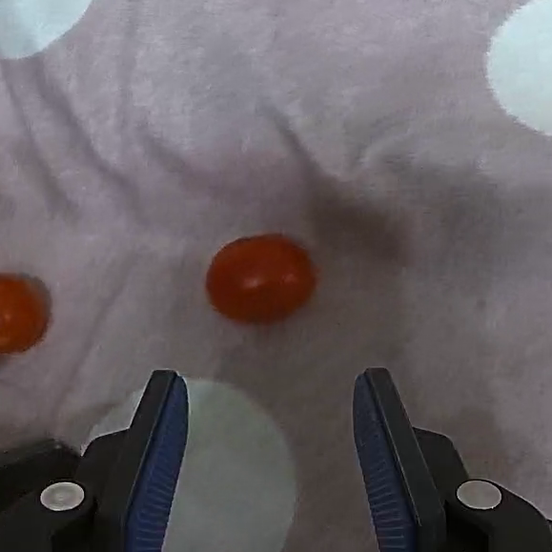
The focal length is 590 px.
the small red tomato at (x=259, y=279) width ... 3.1 cm
